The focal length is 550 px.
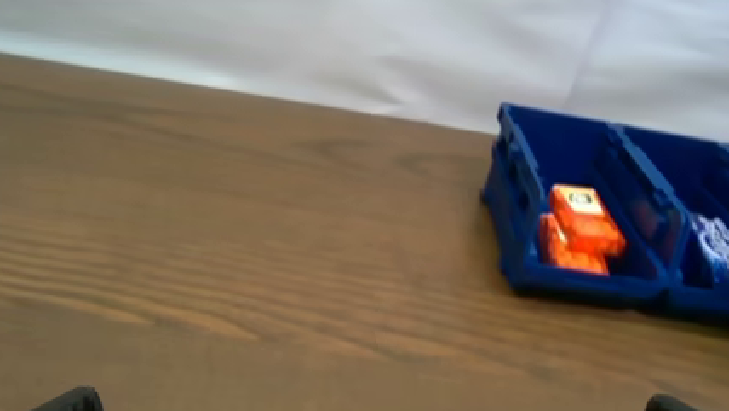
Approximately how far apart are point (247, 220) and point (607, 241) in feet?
0.841

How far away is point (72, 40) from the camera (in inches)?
22.90

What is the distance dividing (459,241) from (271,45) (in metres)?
0.293

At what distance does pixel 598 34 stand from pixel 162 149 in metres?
0.430

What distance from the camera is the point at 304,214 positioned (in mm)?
427

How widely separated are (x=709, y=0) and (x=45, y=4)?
0.657m

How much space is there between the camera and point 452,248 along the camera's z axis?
421 millimetres

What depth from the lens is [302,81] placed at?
0.591 metres

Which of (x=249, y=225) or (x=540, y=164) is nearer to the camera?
(x=249, y=225)

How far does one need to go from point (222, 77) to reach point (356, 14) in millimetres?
159

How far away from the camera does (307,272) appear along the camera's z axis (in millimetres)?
369

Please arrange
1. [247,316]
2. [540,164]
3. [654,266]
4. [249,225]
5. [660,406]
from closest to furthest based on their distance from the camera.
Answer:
1. [660,406]
2. [247,316]
3. [654,266]
4. [249,225]
5. [540,164]

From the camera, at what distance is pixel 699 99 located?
22.88 inches

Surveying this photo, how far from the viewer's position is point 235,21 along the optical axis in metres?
0.563

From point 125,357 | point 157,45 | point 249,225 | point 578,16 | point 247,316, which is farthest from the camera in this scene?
point 157,45

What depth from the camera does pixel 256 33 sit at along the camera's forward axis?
56.8cm

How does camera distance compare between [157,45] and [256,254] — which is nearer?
[256,254]

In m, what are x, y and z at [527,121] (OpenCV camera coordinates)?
(0.138, -0.070, 0.471)

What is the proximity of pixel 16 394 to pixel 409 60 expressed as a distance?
0.449 meters

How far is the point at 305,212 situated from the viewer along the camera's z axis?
0.429 metres

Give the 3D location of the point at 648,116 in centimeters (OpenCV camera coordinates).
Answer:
(30.3, -9.4, 59.3)

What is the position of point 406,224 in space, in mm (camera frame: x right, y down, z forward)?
(33, 15, 439)

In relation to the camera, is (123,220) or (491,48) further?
(491,48)
